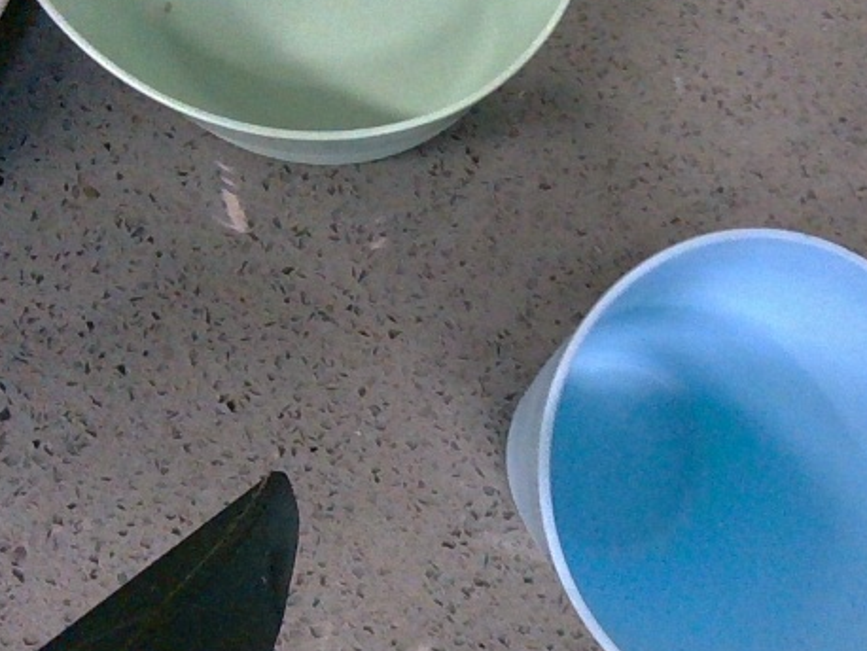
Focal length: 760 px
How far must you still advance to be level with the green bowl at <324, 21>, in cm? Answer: The green bowl at <324, 21>: 13.8 centimetres.
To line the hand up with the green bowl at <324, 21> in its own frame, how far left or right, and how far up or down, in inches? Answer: It's 2.4 inches left and 1.7 inches up.
